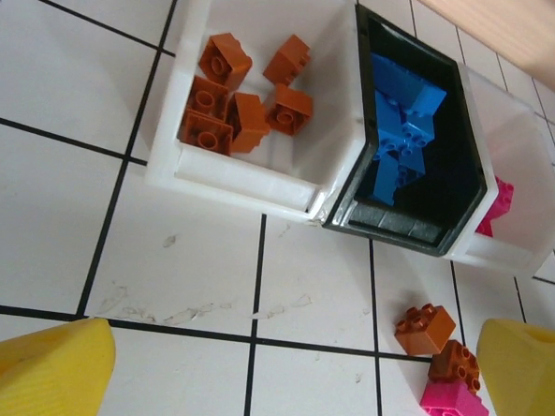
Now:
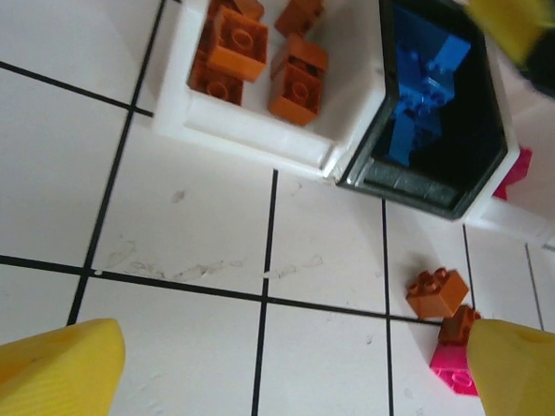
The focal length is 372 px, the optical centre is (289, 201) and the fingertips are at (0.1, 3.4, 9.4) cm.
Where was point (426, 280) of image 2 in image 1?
[413, 317]
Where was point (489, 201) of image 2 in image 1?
[473, 237]
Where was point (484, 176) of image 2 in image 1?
[466, 213]
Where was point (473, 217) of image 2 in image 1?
[458, 253]
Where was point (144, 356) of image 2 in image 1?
[135, 401]
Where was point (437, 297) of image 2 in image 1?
[424, 334]
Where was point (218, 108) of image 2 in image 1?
[207, 158]
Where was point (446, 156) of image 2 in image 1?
[430, 193]
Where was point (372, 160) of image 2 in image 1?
[355, 203]
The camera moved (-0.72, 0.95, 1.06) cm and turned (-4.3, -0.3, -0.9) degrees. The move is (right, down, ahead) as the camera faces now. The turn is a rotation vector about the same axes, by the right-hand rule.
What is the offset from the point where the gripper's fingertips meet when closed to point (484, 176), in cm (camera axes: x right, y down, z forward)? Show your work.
In image 1: (466, 213)
Lens distortion: small
Corrected for the turn = (466, 213) rotated by (4.3, 0.3, 0.9) degrees = (468, 188)
Parallax in x = 468 - 484 = -16 px
Pixels from centre = 468 - 289 = 179 px
Depth = (focal length × move right - pixels from centre × move ahead) / parallax = (372 × (-0.72) - 179 × 1.06) / (-16) = (-267.84 - 189.74) / (-16) = -457.58 / (-16) = 28.6 cm
Right of the camera ≈ 15.2 cm
Down from the camera ≈ -1.9 cm
Offset = (right, down, depth) - fingertips = (15.2, -1.9, 28.6) - (0.1, 3.4, 9.4) = (15.1, -5.3, 19.2) cm
If I closed now, would that point be between the fingertips? no
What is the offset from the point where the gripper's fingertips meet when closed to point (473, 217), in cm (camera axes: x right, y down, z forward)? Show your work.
In image 1: (458, 253)
Lens distortion: small
Corrected for the turn = (458, 253) rotated by (4.3, 0.3, 0.9) degrees = (458, 228)
Parallax in x = 458 - 473 = -15 px
Pixels from centre = 458 - 289 = 169 px
Depth = (focal length × move right - pixels from centre × move ahead) / parallax = (372 × (-0.72) - 169 × 1.06) / (-15) = (-267.84 - 179.14) / (-15) = -446.98 / (-15) = 29.8 cm
Right of the camera ≈ 14.9 cm
Down from the camera ≈ 1.3 cm
Offset = (right, down, depth) - fingertips = (14.9, 1.3, 29.8) - (0.1, 3.4, 9.4) = (14.8, -2.1, 20.4) cm
If I closed now, would that point be between the fingertips? no
